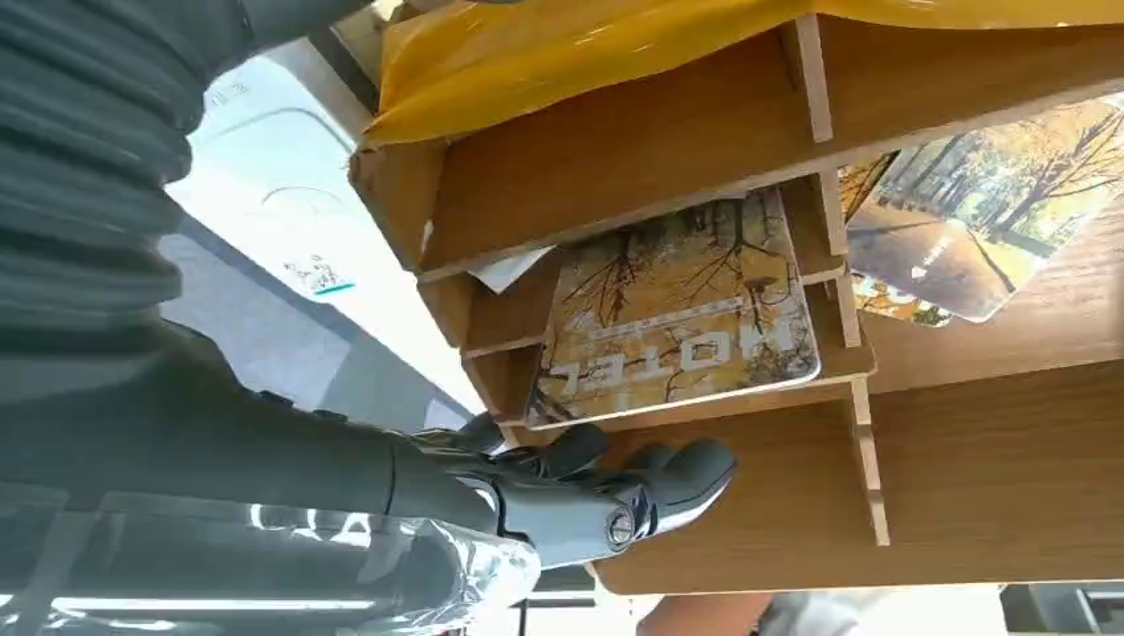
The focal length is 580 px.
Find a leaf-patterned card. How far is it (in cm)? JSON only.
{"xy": [680, 323], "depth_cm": 11.4}
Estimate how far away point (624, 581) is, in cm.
20.8
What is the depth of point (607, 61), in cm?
12.0
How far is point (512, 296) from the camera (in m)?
0.17
